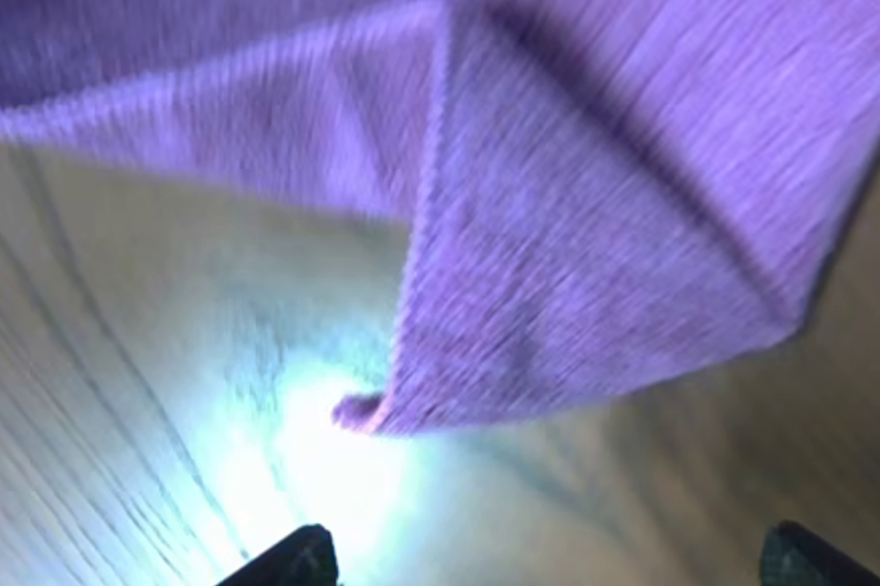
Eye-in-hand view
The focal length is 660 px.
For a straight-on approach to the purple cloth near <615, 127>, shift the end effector two centimetres to the right and five centimetres up.
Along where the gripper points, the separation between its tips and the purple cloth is nine centimetres.
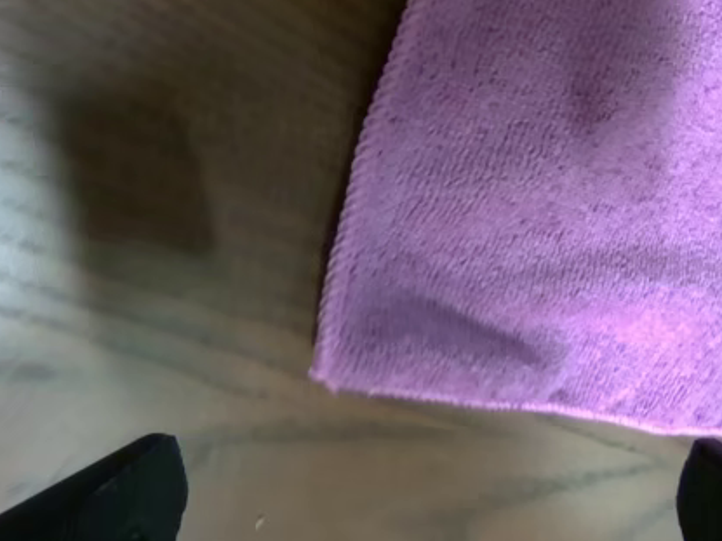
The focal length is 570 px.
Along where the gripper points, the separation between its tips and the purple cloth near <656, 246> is nine centimetres.
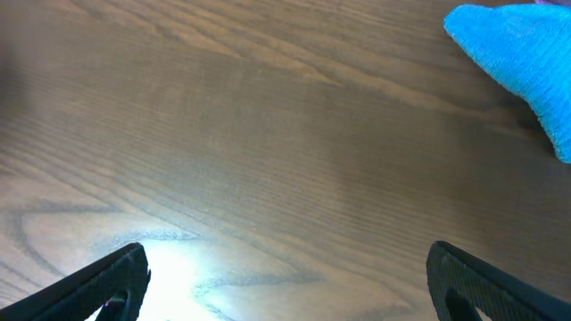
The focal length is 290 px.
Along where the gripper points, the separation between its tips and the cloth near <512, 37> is twenty-one centimetres.
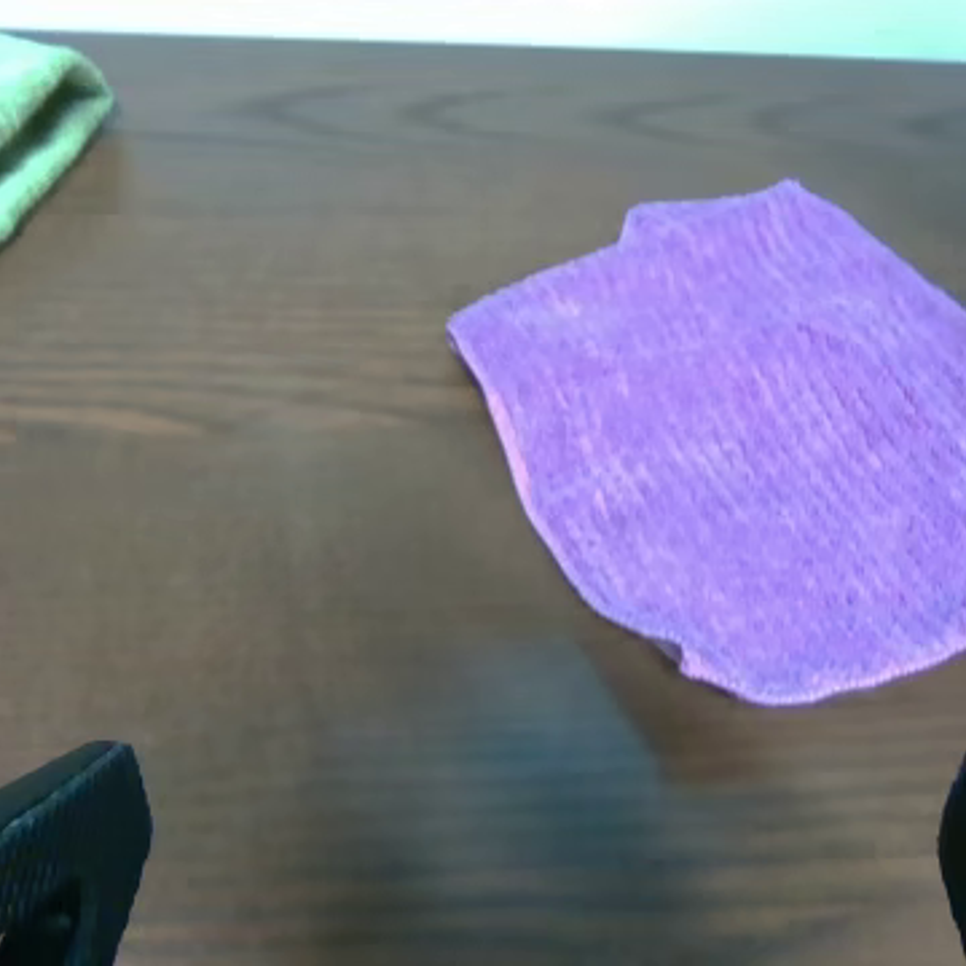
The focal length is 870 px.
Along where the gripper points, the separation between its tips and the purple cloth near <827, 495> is twenty-one centimetres.
